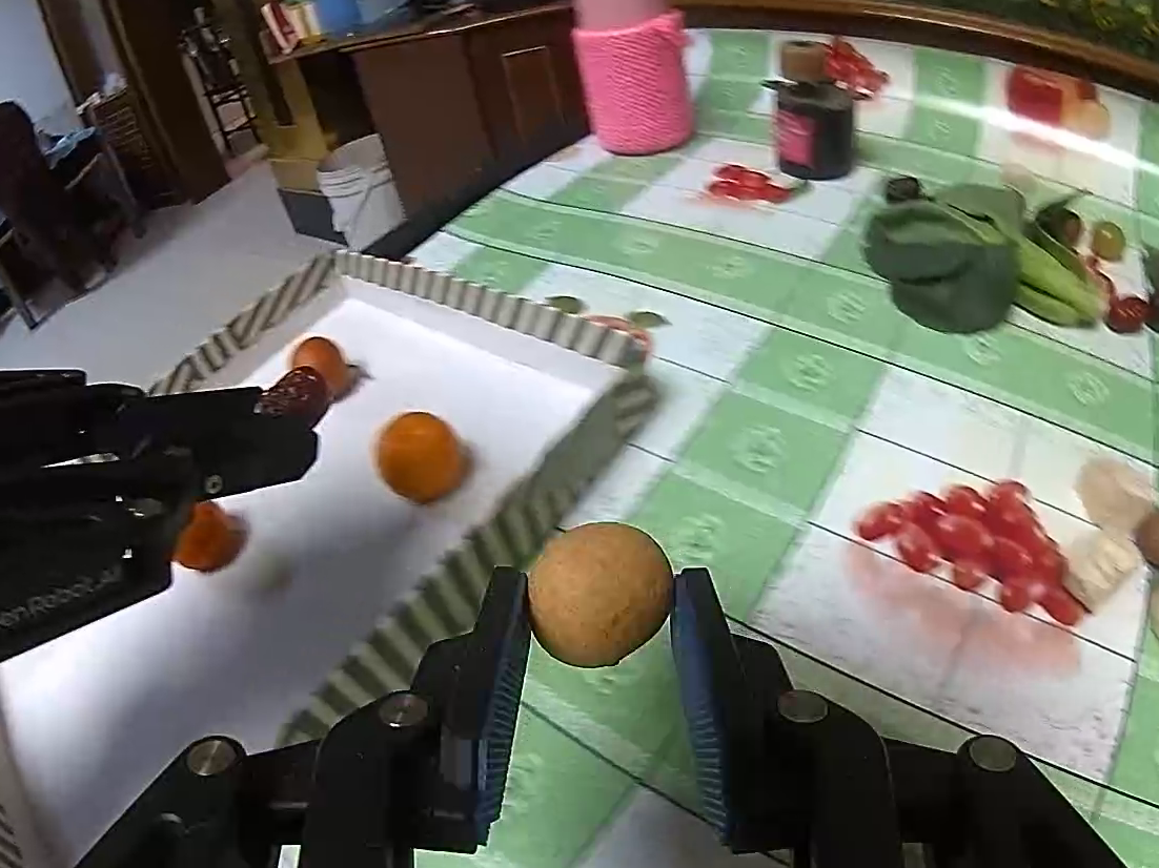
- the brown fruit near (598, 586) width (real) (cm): 2.5
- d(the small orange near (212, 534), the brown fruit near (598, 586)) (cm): 20.4
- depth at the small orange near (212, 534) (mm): 233
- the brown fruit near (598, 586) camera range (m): 0.109
